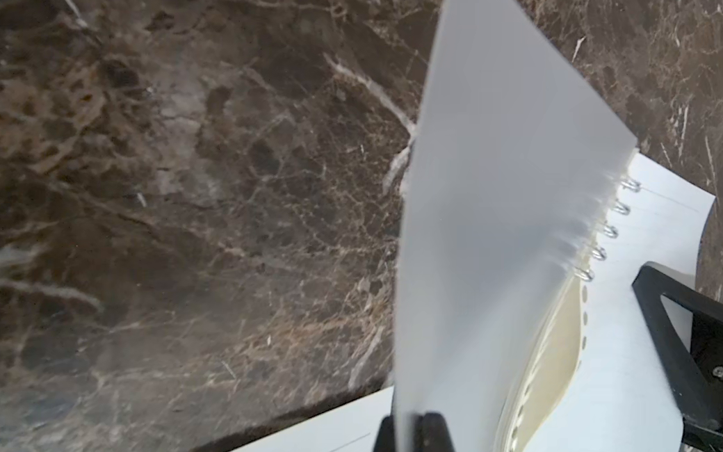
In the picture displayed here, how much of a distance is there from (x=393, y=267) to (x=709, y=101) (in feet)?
1.19

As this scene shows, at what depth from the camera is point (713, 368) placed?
0.820ft

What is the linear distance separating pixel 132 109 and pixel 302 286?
6.9 cm

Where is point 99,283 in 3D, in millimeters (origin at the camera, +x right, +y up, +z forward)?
(-63, -12, 122)

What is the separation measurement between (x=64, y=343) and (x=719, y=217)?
1.673ft

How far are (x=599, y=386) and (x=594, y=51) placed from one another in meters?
0.17

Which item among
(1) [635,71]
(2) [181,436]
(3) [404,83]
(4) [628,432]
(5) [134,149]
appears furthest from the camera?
(1) [635,71]

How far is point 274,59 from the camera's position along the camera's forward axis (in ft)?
0.45

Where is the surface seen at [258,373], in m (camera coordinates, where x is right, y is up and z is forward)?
(-0.030, -0.041, 0.152)

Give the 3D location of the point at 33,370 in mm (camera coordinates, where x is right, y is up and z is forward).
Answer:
(-73, -30, 118)

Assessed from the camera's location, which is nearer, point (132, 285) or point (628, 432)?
point (132, 285)

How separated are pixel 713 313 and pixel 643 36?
163 millimetres

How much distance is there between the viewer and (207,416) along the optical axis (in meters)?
0.14

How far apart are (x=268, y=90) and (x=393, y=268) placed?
0.250ft

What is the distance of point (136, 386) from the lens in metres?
0.13

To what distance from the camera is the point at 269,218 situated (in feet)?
0.48

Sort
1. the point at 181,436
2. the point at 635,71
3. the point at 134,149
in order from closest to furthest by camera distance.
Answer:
the point at 134,149 < the point at 181,436 < the point at 635,71

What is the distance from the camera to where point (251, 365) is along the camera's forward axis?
150mm

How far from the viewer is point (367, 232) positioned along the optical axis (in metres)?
0.17

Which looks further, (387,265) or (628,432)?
(628,432)

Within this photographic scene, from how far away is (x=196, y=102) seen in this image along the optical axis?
12.7cm

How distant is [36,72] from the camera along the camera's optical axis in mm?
107

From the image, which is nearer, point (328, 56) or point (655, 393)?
point (328, 56)
